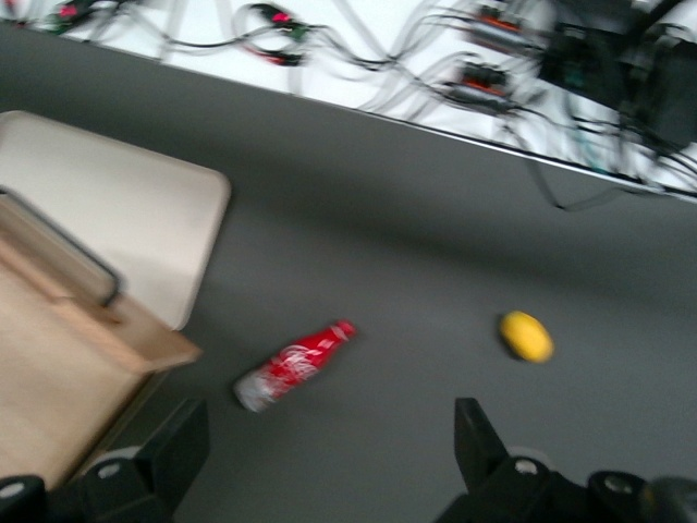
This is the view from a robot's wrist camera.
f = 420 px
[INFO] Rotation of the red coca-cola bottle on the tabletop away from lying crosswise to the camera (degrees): 34°
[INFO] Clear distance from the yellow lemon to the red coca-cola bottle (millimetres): 239 mm
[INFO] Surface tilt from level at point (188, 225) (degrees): 0°
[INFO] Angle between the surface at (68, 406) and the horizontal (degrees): 4°
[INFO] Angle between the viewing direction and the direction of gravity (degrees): 5°
